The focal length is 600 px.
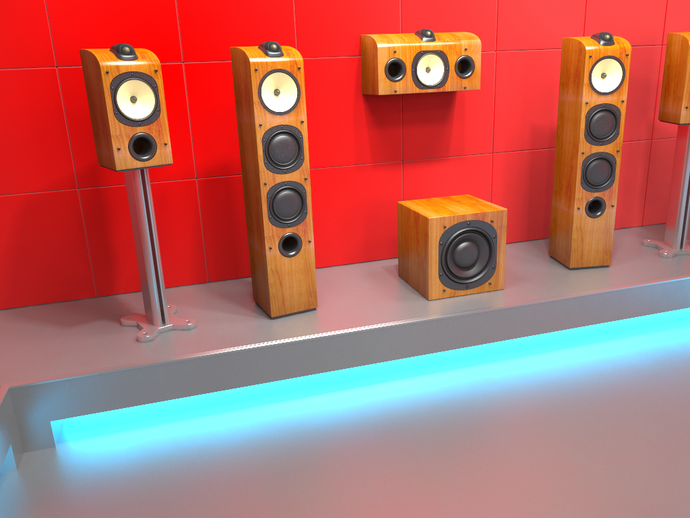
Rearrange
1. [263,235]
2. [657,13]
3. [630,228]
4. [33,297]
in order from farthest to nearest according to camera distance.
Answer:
1. [630,228]
2. [657,13]
3. [33,297]
4. [263,235]

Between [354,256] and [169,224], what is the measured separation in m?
0.91

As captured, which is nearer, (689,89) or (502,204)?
(689,89)

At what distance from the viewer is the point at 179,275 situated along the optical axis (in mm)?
2805

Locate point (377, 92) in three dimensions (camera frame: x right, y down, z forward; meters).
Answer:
(0.14, -0.73, 2.61)

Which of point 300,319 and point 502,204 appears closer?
point 300,319

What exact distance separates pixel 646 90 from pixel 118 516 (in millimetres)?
3222

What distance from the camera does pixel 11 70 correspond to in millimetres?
2384

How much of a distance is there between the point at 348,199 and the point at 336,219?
0.37 ft

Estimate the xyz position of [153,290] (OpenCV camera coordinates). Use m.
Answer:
(-0.73, 0.12, 2.28)

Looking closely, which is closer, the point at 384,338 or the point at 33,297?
the point at 384,338

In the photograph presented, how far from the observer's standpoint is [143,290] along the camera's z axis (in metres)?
2.35

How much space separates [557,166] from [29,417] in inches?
96.1

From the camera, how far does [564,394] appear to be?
2240 mm

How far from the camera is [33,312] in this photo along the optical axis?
2577 mm

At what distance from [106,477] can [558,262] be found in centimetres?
219

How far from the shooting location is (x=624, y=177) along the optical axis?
3.37 metres

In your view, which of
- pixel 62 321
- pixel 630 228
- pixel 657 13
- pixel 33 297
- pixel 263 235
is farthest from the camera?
pixel 630 228

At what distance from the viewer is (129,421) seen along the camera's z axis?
219 cm

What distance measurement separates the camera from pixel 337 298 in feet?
8.50

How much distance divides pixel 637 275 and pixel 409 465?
151 centimetres

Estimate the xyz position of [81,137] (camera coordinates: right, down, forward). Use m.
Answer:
(-1.11, -0.51, 2.52)

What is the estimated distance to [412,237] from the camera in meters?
2.61
